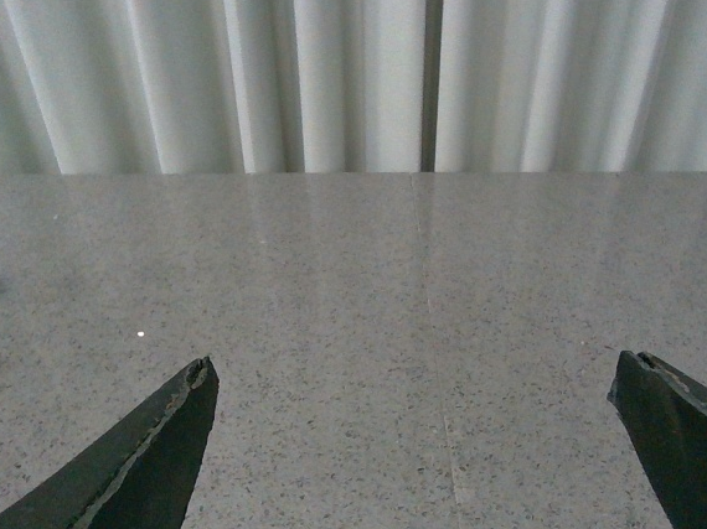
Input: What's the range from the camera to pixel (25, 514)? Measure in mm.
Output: 62 millimetres
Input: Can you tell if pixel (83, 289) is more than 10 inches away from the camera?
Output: Yes
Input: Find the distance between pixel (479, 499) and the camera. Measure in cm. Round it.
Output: 25 centimetres
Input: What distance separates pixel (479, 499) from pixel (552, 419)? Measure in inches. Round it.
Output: 3 inches
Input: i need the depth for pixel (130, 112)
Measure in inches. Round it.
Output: 27 inches
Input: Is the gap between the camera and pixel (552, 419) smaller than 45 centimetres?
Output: Yes
